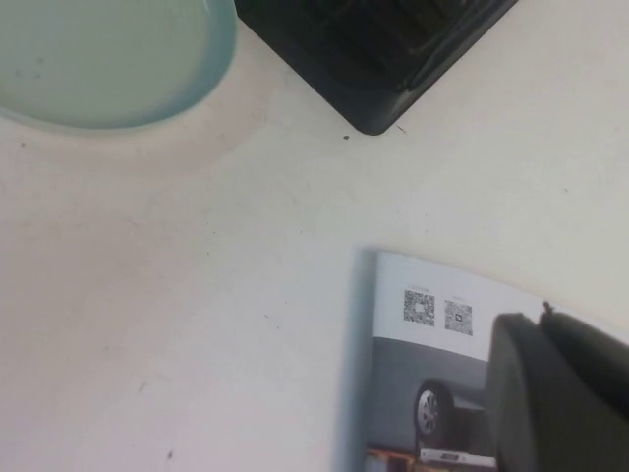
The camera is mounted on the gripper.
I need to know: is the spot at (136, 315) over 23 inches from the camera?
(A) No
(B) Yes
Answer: A
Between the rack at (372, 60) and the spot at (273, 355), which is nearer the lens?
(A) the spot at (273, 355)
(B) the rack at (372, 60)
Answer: A
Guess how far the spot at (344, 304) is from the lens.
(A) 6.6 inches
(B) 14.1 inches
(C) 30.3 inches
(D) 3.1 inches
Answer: B
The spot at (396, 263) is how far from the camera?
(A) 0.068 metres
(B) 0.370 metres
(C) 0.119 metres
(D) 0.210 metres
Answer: B
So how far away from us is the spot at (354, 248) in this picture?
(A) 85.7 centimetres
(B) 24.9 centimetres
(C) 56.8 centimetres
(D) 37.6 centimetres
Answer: D
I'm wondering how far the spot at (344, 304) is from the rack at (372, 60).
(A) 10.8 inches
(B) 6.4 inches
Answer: B
